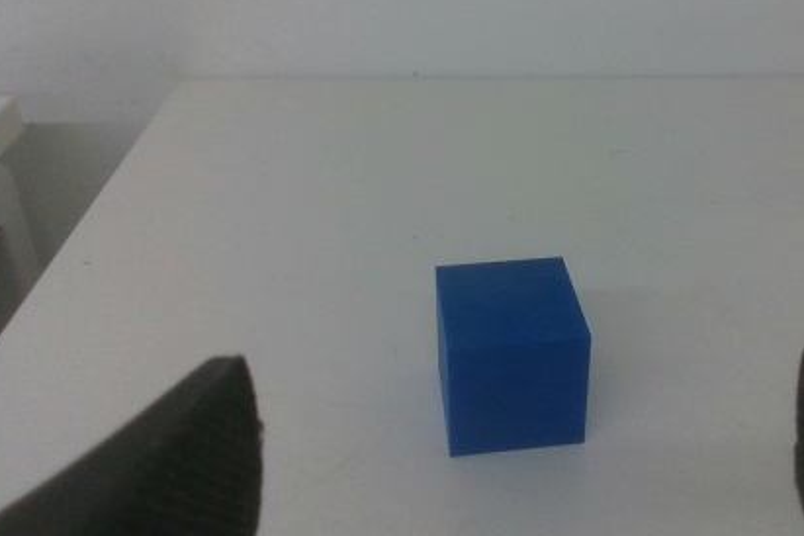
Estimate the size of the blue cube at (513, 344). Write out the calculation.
True size ≈ 6.9 cm
Opposite edges: (507, 263), (522, 446)
Size in the image = √((522 - 507)² + (446 - 263)²) = 184 px
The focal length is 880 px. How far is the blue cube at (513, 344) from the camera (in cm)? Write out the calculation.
Distance from the camera = focal length × true size / size in the image = 880 × 6.9 / 184 = 33.0 cm
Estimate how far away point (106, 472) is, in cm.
8.7
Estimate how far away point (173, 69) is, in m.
0.63
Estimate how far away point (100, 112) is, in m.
0.65
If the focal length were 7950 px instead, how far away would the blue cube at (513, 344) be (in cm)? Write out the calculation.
Distance from the camera = focal length × true size / size in the image = 7950 × 6.9 / 184 = 298.1 cm
